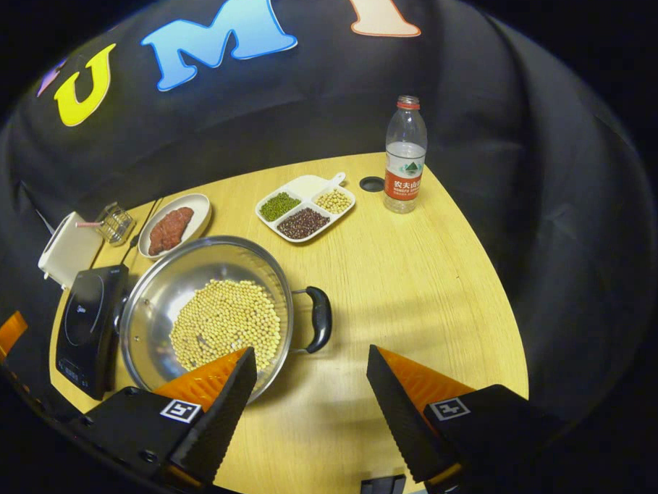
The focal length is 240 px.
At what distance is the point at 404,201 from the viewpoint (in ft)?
1.211

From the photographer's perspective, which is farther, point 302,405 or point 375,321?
point 375,321

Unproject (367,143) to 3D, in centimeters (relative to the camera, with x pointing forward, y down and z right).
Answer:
(54.3, -30.2, 10.3)

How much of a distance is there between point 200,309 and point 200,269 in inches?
2.88

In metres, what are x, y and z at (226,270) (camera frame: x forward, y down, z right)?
(0.329, 0.040, -0.157)

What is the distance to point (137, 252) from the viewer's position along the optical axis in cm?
43.6

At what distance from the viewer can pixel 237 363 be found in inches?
4.31

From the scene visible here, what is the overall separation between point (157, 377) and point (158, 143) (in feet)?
2.063

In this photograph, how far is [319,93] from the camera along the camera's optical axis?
0.430 meters

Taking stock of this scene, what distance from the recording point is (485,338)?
0.227 meters

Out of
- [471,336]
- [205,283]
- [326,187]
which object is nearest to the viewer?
[471,336]

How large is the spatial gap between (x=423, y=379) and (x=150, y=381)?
0.319 meters

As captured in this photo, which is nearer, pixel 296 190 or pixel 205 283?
pixel 205 283

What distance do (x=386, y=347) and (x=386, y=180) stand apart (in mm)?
283

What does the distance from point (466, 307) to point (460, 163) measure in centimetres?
49.5

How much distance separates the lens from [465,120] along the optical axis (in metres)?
0.443

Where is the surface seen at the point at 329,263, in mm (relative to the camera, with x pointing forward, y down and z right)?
(343, 27, 1)

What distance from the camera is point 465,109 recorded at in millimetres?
415

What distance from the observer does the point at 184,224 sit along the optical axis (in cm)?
45.0

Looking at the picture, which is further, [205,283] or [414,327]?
[205,283]

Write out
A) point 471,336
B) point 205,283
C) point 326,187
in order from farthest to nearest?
1. point 326,187
2. point 205,283
3. point 471,336

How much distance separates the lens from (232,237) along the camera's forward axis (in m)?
0.305

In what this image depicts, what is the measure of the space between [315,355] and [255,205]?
1.185 feet
